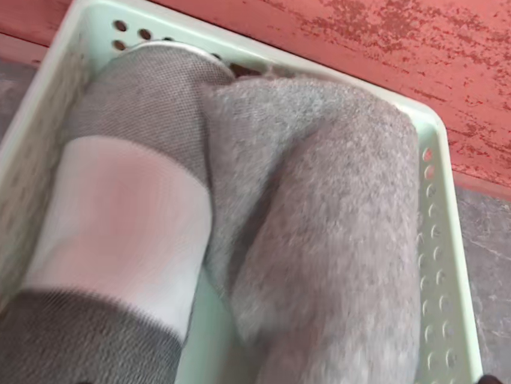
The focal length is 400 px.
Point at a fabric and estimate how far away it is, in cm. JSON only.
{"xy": [311, 258], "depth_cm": 19.7}
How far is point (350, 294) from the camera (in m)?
0.190
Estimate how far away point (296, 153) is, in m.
0.227
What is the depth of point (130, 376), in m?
0.170
